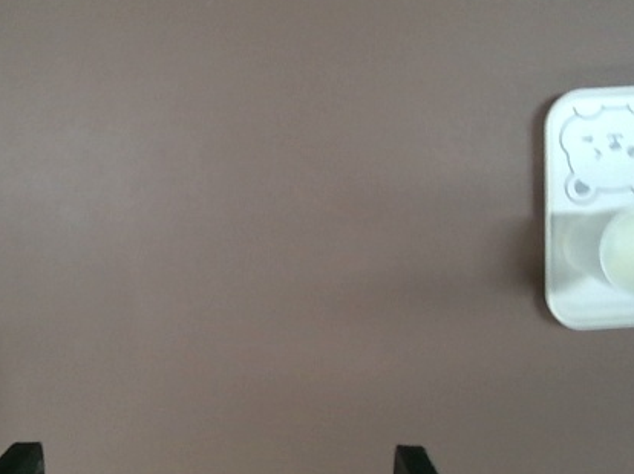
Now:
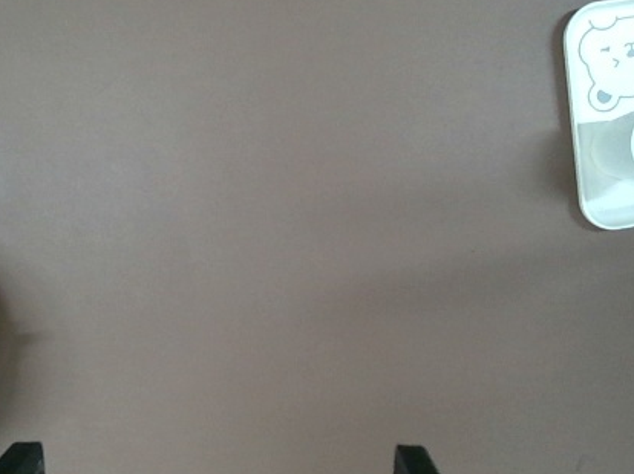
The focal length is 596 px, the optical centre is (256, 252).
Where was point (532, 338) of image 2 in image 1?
[483, 430]
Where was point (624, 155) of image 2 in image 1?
[593, 257]
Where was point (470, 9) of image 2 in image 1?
[451, 83]
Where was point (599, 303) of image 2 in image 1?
[557, 401]
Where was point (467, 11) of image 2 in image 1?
[447, 85]
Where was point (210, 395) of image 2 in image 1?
[142, 455]
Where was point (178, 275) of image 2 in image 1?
[120, 329]
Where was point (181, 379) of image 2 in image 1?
[113, 437]
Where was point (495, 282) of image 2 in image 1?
[450, 368]
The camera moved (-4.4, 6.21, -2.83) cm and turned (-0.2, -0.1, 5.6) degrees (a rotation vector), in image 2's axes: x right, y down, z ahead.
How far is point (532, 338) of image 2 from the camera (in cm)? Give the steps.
Same point in image 1: (483, 430)
Lens distortion: small
Without the rotation = (483, 430) rotated by (0.2, 0.1, -5.6) degrees = (500, 405)
Shift in y = 405 − 338 = 67 px
Pixels from centre = 405 − 252 = 153 px
Depth = (focal length × move down − pixels from centre × move ahead) / shift = (596 × 6.21 − 153 × (-2.83)) / 67 = (3701.16 − (-432.99)) / 67 = 4134.15 / 67 = 61.7 cm
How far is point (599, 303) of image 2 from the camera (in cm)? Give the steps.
Same point in image 1: (557, 401)
Lens distortion: small
Without the rotation = (557, 401) rotated by (0.2, 0.1, -5.6) degrees = (571, 369)
Shift in y = 369 − 303 = 66 px
Pixels from centre = 369 − 252 = 117 px
Depth = (focal length × move down − pixels from centre × move ahead) / shift = (596 × 6.21 − 117 × (-2.83)) / 66 = (3701.16 − (-331.11)) / 66 = 4032.27 / 66 = 61.1 cm
